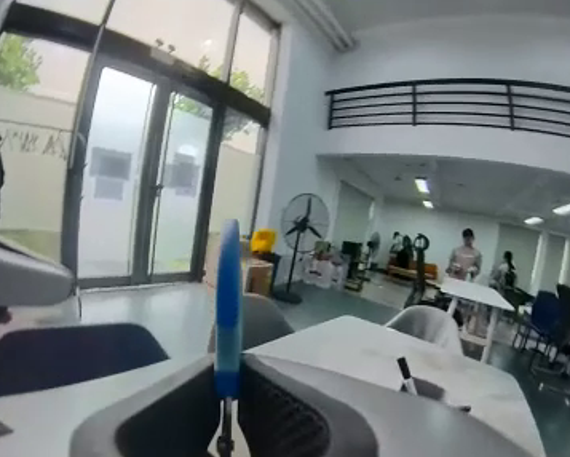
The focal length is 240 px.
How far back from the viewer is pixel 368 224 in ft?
22.245

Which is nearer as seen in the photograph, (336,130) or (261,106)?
(261,106)

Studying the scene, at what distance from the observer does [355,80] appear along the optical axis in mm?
4087

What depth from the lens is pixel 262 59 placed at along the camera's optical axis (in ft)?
11.435

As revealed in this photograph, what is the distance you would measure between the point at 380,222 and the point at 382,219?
103 mm

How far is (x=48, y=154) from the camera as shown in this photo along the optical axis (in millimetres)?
1414

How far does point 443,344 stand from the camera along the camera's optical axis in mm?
899

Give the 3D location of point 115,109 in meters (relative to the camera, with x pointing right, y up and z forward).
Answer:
(-1.602, 1.211, 1.855)

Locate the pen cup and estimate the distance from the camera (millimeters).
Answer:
(425,390), 359 millimeters

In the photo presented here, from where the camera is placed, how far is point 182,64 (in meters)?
2.282

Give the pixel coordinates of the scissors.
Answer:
[229,298]

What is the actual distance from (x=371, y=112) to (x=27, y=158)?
468.4 centimetres

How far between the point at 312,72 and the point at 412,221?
4727mm

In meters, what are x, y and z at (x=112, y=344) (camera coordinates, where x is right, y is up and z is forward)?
(-0.298, -0.208, 0.328)

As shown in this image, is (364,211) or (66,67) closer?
(66,67)

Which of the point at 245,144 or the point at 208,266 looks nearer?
the point at 208,266

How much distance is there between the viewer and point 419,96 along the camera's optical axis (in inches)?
135.82

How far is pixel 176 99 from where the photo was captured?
2367mm

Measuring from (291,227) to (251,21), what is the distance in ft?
10.871
